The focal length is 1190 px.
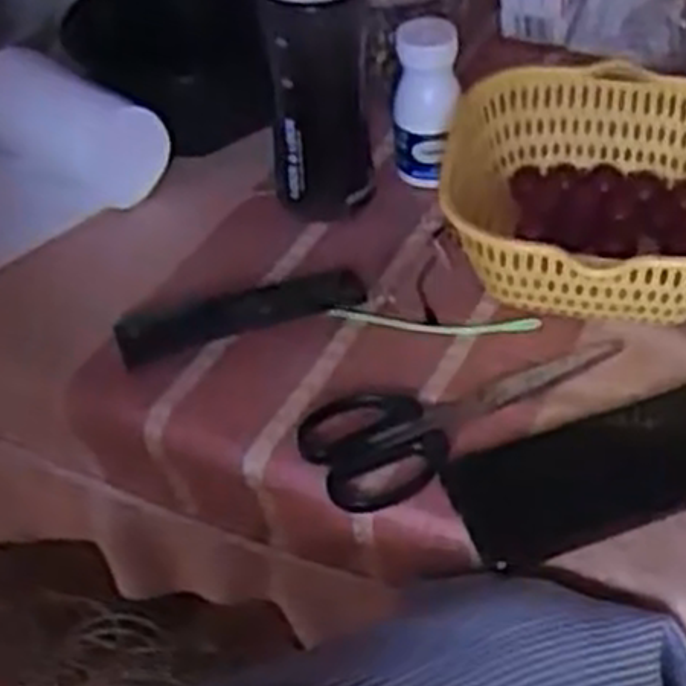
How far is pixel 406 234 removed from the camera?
2.571ft

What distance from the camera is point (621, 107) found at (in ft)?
2.563

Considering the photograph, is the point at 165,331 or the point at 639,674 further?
the point at 165,331

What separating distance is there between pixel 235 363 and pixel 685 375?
10.32 inches

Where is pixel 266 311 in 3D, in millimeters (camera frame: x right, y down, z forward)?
(-46, -19, 724)

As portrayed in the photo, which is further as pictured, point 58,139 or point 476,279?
point 58,139

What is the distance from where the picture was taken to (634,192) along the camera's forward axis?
0.774 meters

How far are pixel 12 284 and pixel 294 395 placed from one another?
0.214 m

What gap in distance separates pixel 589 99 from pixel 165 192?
0.293 meters

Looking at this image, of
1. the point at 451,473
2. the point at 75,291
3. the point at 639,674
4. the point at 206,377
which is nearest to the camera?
the point at 639,674

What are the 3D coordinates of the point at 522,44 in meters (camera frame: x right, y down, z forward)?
(0.144, -0.240, 0.946)

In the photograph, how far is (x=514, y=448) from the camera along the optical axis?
0.638 meters

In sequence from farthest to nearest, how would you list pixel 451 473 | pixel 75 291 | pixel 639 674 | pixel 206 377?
pixel 75 291 → pixel 206 377 → pixel 451 473 → pixel 639 674

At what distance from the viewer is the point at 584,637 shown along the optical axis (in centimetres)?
54.1

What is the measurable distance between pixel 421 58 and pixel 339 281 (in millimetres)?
156

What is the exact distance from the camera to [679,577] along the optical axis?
0.584 m

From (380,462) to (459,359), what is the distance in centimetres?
9.5

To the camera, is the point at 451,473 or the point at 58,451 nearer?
the point at 451,473

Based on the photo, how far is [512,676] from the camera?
1.718 feet

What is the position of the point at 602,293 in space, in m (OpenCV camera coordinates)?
(0.149, -0.028, 0.672)

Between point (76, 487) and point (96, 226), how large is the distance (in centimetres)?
17.4

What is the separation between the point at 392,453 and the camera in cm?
65.0

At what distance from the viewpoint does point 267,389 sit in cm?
68.8
